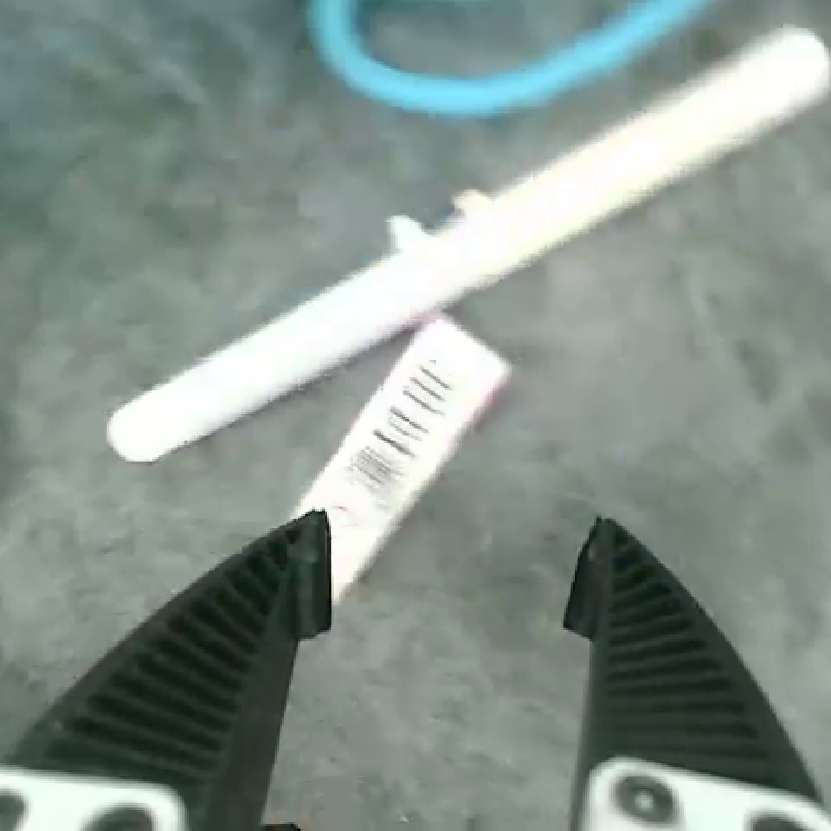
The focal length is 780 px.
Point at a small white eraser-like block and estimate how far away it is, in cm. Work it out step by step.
Location: (447, 376)
Endpoints: (350, 429), (426, 483)
Apparent size = √((426 − 350)² + (483 − 429)²) = 93 px
True size ≈ 1.7 cm
Depth = focal length × true size / apparent size = 780 × 1.7 / 93 = 14.3 cm
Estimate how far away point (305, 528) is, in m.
0.120
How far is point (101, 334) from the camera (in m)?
0.148
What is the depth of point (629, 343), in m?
0.151
